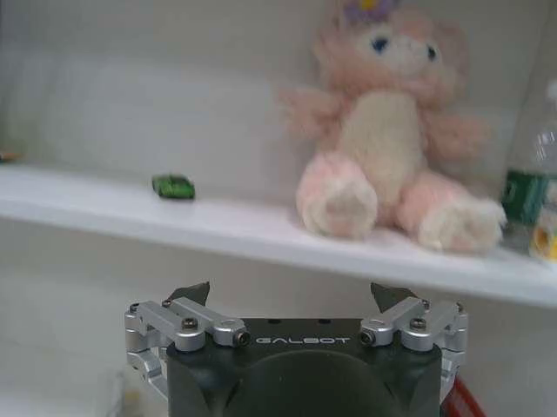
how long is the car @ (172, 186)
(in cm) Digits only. 4.9
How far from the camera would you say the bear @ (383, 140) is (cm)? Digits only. 36.9
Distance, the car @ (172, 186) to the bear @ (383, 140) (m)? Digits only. 0.237
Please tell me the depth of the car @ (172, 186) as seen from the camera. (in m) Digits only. 0.378
